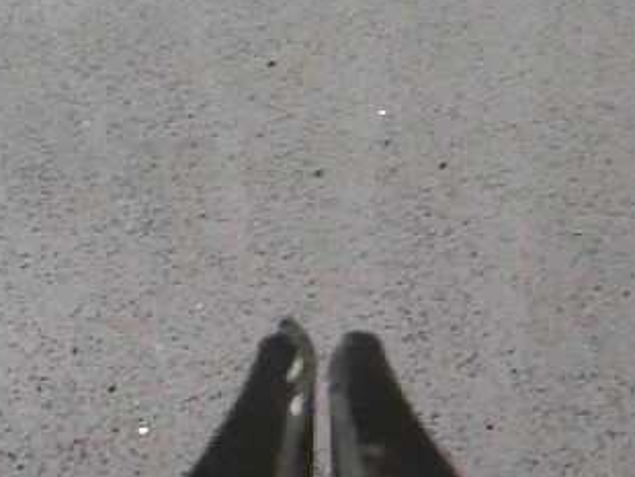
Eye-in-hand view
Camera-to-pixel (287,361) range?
Its depth is about 105 millimetres.

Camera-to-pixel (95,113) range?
Its depth is about 523 millimetres.

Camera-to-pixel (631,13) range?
Its depth is about 539 millimetres.

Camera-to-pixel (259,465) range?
Its depth is about 86 millimetres.

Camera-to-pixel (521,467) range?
Its depth is about 370 millimetres.

